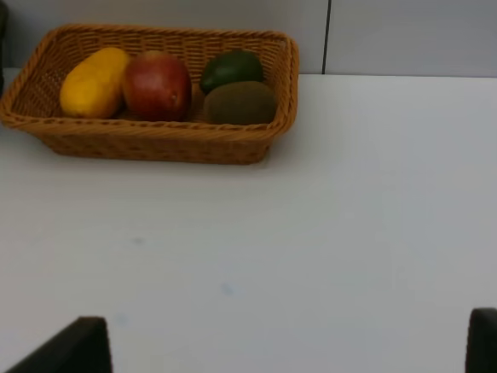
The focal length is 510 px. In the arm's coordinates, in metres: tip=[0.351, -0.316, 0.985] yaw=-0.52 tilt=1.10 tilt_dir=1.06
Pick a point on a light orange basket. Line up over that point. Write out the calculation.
Light orange basket: at (153, 141)
Where the gripper would land: below the image
Offset right in the image ≈ -0.122 m
Offset up in the image ≈ 0.332 m
Image right, in the arm's axes = (cos(yaw), sin(yaw)) = (cos(-0.52), sin(-0.52)) = (0.868, -0.497)
Image up, in the arm's axes = (-sin(yaw), cos(yaw)) = (0.497, 0.868)
Move = offset right × image right + offset up × image up = -0.122 × (0.868, -0.497) + 0.332 × (0.497, 0.868) = (0.059, 0.349) m
Goal = tip + move = (0.351, -0.316) + (0.059, 0.349) = (0.410, 0.033) m
Distance to move = √(0.059² + 0.349²) = 0.354 m
Lined up before the move (within 0.02 m)? 0.354 ≥ 0.02, so no
